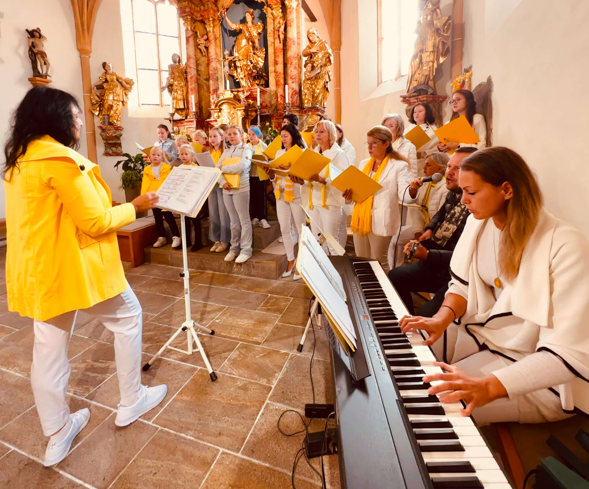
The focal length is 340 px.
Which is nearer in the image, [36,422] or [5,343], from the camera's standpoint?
[36,422]

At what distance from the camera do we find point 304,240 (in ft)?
4.17

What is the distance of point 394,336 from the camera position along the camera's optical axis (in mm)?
1335

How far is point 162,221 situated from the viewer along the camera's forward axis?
5.06m

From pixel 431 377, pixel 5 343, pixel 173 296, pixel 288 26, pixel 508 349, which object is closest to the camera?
pixel 431 377

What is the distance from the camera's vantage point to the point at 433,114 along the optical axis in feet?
17.8

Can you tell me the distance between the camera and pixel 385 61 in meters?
7.65

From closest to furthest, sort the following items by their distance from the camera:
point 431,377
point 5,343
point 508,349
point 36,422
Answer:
point 431,377
point 508,349
point 36,422
point 5,343

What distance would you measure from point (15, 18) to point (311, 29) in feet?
21.4

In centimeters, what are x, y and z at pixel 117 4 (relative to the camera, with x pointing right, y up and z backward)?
(-486, 660, -935)

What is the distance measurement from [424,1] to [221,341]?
5.47 metres

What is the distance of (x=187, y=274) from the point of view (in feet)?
7.59

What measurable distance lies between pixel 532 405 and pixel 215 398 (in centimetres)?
165

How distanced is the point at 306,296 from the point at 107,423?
208 cm

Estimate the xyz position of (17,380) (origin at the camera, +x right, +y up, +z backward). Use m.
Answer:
(-1.89, -0.93, -2.33)

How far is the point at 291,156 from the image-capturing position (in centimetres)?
313

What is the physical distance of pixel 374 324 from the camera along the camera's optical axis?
1409 mm

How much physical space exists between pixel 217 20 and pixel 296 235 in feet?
21.9

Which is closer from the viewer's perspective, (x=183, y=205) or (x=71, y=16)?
(x=183, y=205)

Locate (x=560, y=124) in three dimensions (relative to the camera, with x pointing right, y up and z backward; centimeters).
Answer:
(145, 65, -186)

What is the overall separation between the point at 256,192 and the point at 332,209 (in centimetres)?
230

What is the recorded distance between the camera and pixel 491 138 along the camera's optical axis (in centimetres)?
337

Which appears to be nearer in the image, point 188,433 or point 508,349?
point 508,349
